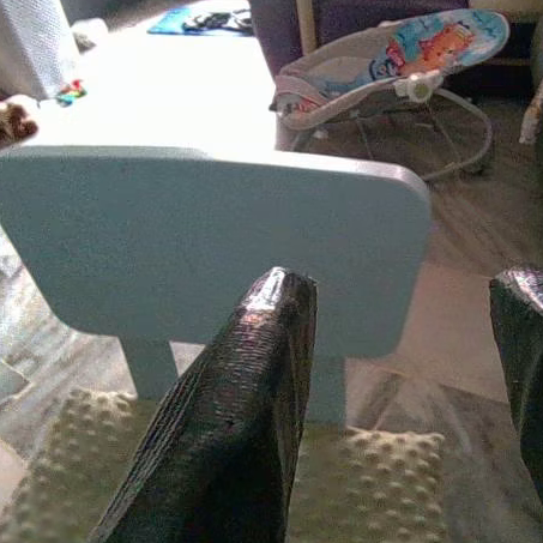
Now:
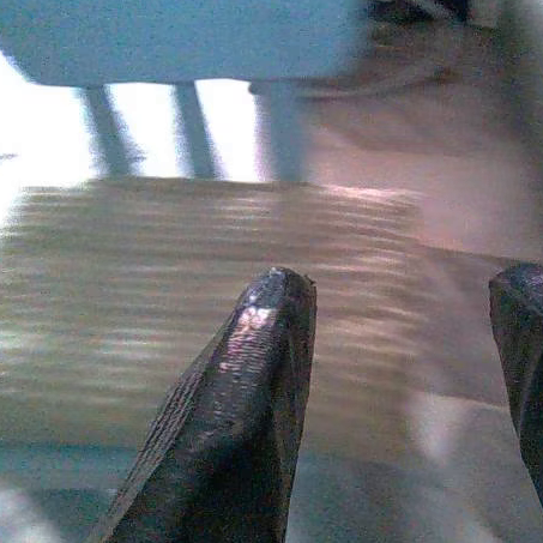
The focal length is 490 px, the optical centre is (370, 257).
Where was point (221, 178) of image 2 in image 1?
hidden
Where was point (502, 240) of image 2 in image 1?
hidden
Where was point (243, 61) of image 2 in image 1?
hidden
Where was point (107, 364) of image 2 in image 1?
out of view
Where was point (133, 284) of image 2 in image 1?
out of view
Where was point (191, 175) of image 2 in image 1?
hidden
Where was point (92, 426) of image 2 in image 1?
out of view
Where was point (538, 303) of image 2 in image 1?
on the gripper
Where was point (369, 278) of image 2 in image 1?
out of view
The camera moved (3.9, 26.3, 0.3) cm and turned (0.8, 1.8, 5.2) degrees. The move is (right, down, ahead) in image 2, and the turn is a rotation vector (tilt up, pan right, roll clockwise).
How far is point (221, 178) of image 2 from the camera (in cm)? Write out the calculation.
Match in image 1: hidden, so can't triangulate
Depth ≈ 50.3 cm
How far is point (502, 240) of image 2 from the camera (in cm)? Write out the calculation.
Match in image 1: hidden, so can't triangulate
Depth ≈ 91.4 cm
